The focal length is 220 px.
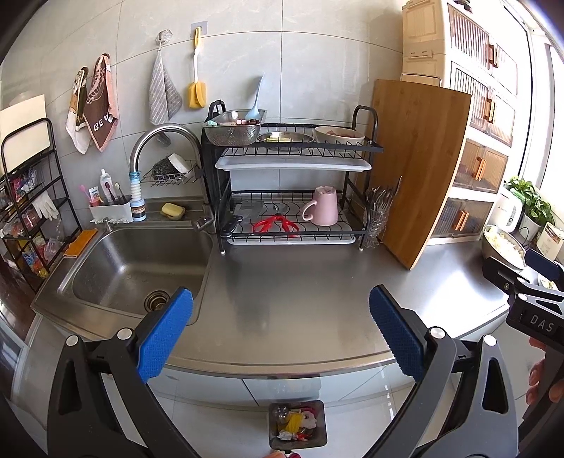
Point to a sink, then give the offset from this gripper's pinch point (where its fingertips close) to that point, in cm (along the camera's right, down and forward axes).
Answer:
[134,268], offset (-64.3, 14.2, 64.2)

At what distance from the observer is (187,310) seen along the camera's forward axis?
9.9 cm

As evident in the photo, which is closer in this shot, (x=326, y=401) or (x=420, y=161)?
(x=420, y=161)

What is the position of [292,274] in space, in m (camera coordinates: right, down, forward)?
(0.024, 0.118, 0.534)

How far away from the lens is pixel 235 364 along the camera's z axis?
33.6cm

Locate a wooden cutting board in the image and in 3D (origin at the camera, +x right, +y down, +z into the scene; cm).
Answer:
[419, 166], at (35.0, -15.7, 46.0)

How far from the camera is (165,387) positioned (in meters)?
0.603

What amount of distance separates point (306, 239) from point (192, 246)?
0.429 meters

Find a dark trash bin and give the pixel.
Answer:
(298,425)

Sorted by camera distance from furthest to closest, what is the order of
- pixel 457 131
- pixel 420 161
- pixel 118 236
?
pixel 118 236 → pixel 420 161 → pixel 457 131

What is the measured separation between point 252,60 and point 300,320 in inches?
27.82

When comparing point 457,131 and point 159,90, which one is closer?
point 457,131

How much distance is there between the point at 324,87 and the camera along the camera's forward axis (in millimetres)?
559

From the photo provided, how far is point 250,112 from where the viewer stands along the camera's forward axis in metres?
0.547

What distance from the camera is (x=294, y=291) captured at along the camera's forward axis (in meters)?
0.489

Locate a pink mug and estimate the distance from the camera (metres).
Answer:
(323, 208), 0.614 metres

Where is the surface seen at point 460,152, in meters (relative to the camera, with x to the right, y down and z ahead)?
(0.394, -0.165, 0.338)

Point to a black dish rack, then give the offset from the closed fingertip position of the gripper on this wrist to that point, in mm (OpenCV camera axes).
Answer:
[289, 183], offset (24, -188, 619)

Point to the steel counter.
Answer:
(300, 299)

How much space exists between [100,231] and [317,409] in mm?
1119

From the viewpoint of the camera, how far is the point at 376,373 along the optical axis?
471 millimetres

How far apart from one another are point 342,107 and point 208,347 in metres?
0.739

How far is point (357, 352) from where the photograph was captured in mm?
357
